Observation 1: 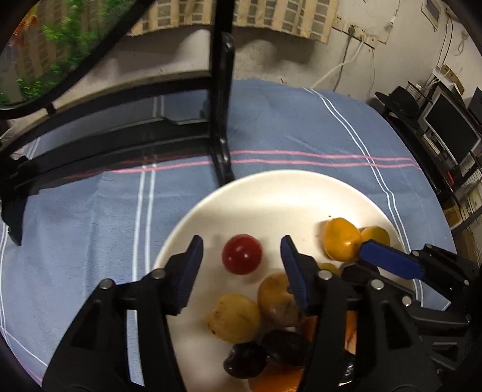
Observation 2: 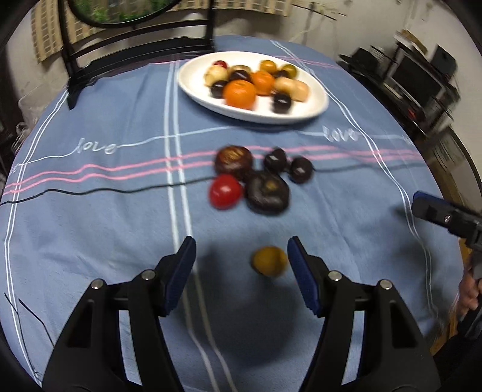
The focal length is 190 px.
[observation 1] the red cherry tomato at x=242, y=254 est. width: 0.031 meters.
